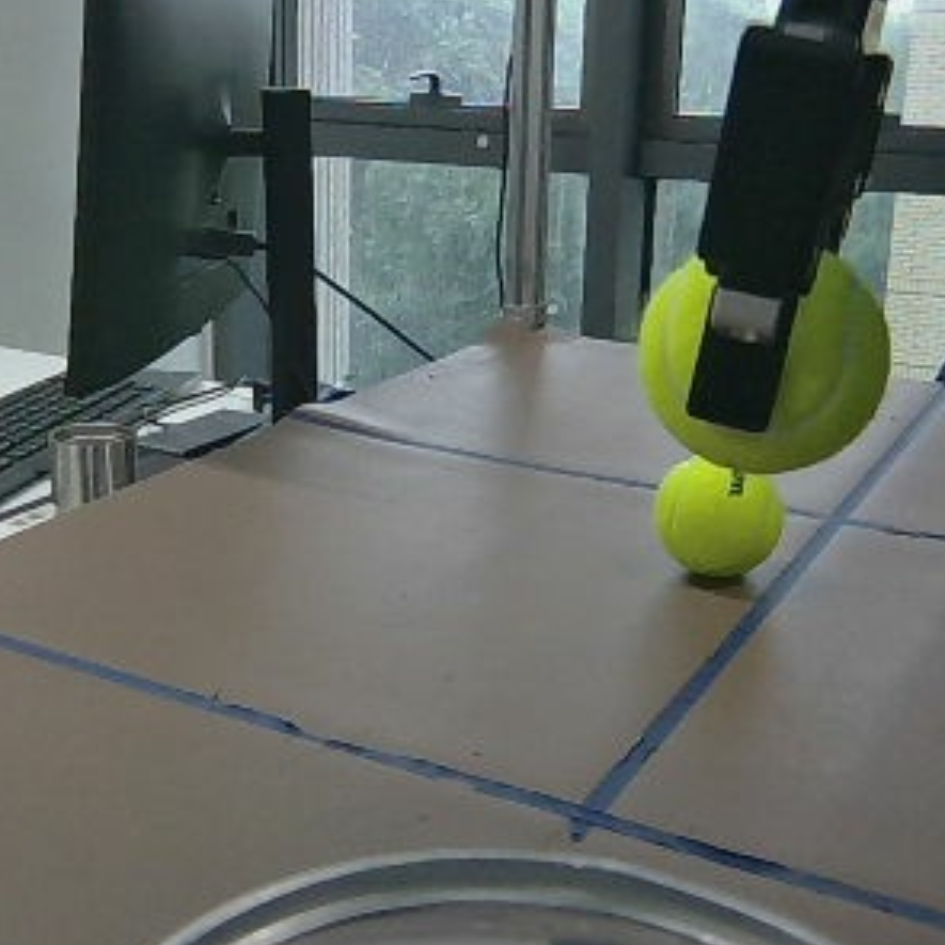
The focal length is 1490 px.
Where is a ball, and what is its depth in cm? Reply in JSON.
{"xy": [719, 517], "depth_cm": 77.7}
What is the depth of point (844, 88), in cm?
38.2
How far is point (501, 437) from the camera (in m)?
1.07
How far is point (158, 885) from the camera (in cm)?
51.4
